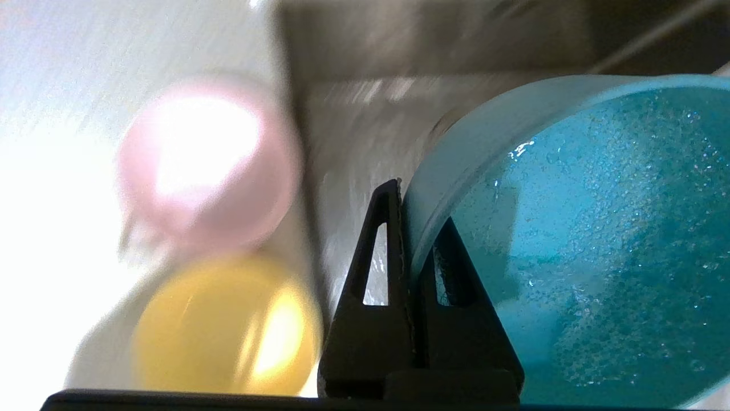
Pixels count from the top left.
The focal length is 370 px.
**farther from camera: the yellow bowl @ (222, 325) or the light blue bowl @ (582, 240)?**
the yellow bowl

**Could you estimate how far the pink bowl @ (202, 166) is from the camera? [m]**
approximately 0.327 meters

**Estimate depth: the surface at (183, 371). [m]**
approximately 0.286 meters

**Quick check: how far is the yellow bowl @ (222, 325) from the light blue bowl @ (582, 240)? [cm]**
approximately 26.7 centimeters

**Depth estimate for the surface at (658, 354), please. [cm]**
approximately 14.3 centimeters

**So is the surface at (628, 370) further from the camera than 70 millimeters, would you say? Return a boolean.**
true

